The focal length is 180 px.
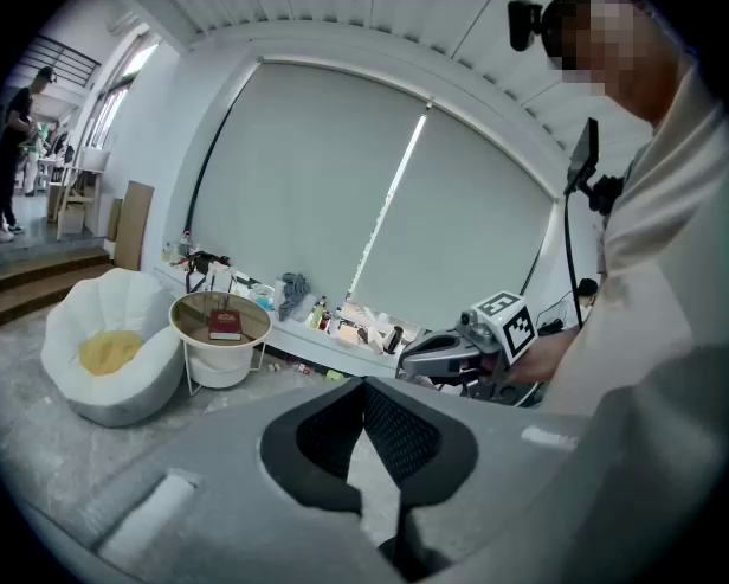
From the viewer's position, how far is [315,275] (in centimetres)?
141.3

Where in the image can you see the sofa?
(104, 352)

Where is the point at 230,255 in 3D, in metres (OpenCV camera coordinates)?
(-1.185, -0.321, 1.355)

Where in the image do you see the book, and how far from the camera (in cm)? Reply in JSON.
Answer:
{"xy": [224, 325], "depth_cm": 77.2}

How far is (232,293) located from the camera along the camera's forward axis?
1.24m

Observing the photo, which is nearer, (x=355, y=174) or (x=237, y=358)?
(x=237, y=358)

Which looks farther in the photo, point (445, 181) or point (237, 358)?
point (445, 181)

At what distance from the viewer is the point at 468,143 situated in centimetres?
119.7

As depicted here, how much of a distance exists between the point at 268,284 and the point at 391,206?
3.940 feet

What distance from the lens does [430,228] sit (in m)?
1.36

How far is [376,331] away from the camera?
5.056 ft

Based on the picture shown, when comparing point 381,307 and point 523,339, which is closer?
point 523,339

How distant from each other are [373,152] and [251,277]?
4.778ft

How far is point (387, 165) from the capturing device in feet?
4.05

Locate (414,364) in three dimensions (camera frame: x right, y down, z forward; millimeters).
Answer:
(65, 94, 218)

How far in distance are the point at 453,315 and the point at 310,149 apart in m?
1.91

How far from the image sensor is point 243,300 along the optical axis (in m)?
1.21

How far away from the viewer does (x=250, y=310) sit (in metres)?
1.23

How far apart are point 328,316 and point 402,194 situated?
3.700 ft
